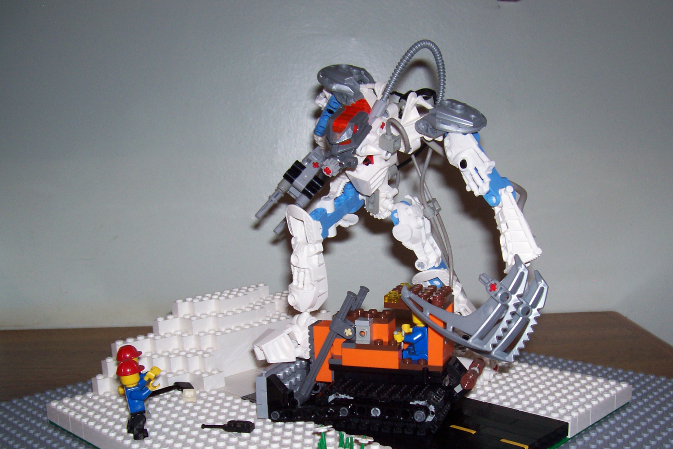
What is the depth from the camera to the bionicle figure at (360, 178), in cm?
47.2
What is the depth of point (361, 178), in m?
0.41
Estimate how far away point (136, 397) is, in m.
0.41
